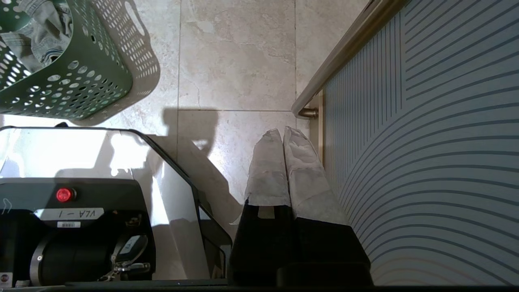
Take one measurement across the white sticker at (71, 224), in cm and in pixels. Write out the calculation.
True span ≈ 4.1 cm
Endpoints: (57, 224), (80, 224)
Span in pixels = 80 − 57 = 23 px
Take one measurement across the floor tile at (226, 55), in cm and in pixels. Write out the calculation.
True span ≈ 32.1 cm
Endpoints: (180, 55), (294, 55)
Span in pixels = 294 − 180 = 114 px
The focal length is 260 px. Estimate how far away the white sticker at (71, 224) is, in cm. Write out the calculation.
Distance from the camera = focal length × true span ÷ span in pixels = 260 × 4.1 ÷ 23 = 46.3 cm
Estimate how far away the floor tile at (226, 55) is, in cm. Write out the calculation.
Distance from the camera = focal length × true span ÷ span in pixels = 260 × 32.1 ÷ 114 = 73.2 cm
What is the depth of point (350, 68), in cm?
46.6
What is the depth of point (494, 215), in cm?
19.1
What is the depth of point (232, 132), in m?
0.72
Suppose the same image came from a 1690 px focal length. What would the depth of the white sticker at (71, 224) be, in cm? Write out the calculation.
Distance from the camera = focal length × true span ÷ span in pixels = 1690 × 4.1 ÷ 23 = 301.3 cm
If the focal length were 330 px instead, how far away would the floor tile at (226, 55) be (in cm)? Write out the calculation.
Distance from the camera = focal length × true span ÷ span in pixels = 330 × 32.1 ÷ 114 = 92.9 cm
